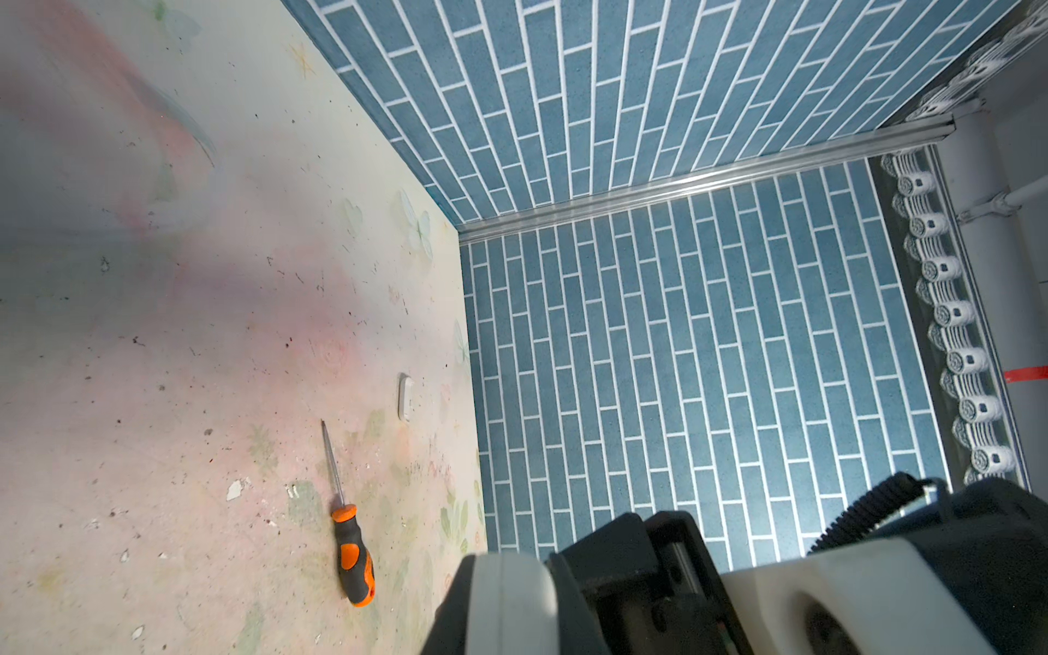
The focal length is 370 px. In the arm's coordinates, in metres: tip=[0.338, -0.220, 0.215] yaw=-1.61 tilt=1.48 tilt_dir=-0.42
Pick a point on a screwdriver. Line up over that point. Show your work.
Screwdriver: at (355, 558)
Going straight down, the gripper lands at: (506, 571)
Offset right in the image ≈ 0.202 m (measured in the arm's xy plane; from this camera angle, the point appears left of the landing spot)
Offset up in the image ≈ 0.066 m
Image right, in the arm's axes = (cos(yaw), sin(yaw)) = (cos(-1.61), sin(-1.61)) = (-0.039, -0.999)
Image up, in the arm's axes = (-sin(yaw), cos(yaw)) = (0.999, -0.039)
Move = offset right × image right + offset up × image up = 0.202 × (-0.039, -0.999) + 0.066 × (0.999, -0.039) = (0.058, -0.204) m
New position = tip + move = (0.338, -0.220) + (0.058, -0.204) = (0.396, -0.424) m
Length of the move = √(0.058² + (-0.204)²) = 0.212 m
Lined up to begin with (within 0.02 m)? 0.212 ≥ 0.02, so no
